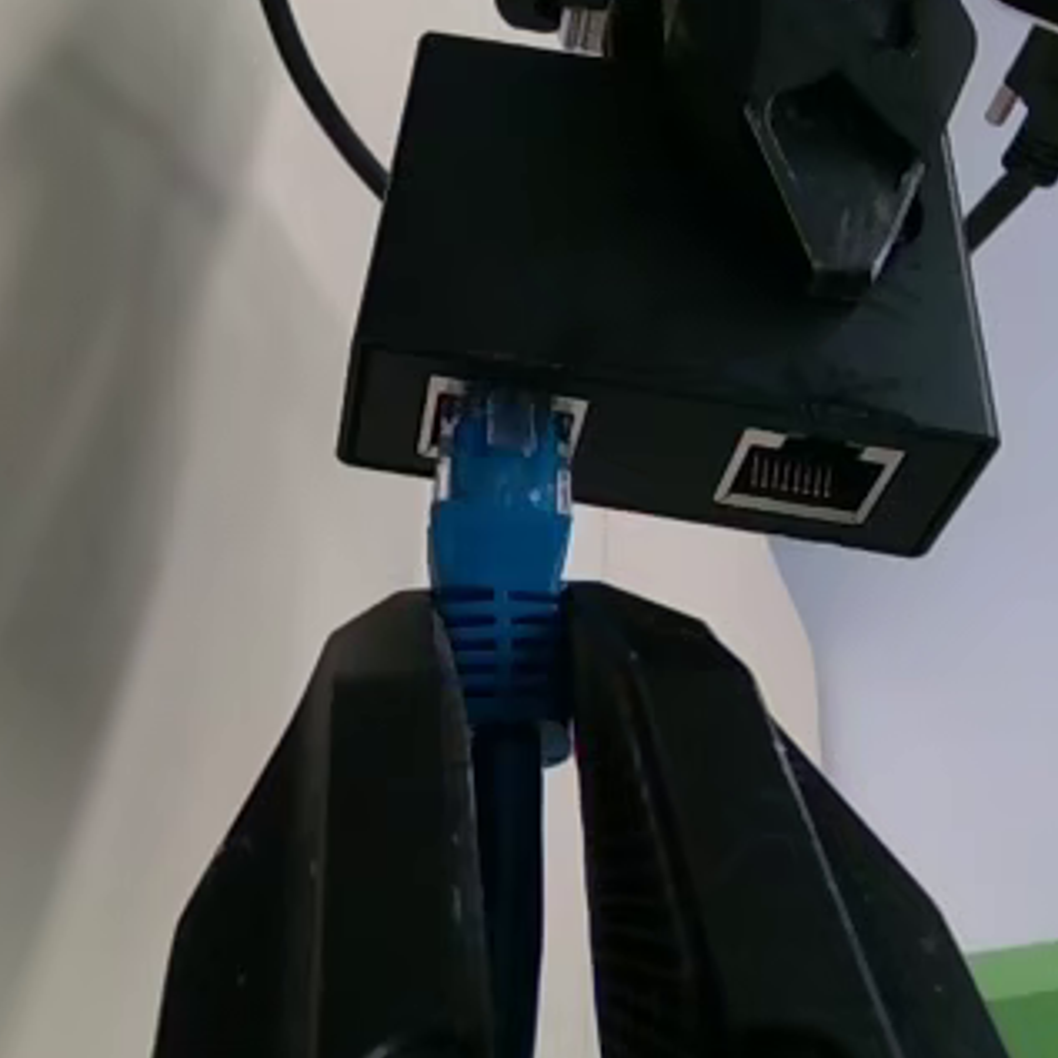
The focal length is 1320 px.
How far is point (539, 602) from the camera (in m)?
0.100
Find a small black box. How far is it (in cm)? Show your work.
Position in the image: (562, 258)
Endpoints: (377, 246), (979, 346)
Size in the image = √((979 - 377)² + (346 - 246)²) = 610 px
Real size ≈ 5.3 cm
Distance = focal length · real size / size in the image = 1320 · 5.3 / 610 = 11.5 cm
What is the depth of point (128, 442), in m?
0.215
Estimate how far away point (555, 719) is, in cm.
9.6
